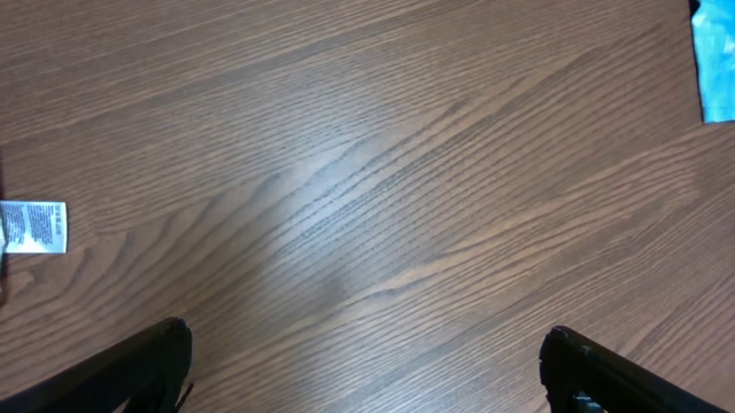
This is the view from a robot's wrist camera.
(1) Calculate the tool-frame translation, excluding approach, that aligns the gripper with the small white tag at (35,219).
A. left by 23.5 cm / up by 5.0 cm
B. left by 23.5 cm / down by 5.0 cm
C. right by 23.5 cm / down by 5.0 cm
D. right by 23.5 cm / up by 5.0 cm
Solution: B. left by 23.5 cm / down by 5.0 cm
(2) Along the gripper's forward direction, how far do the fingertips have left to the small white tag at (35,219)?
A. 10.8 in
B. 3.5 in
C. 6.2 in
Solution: C. 6.2 in
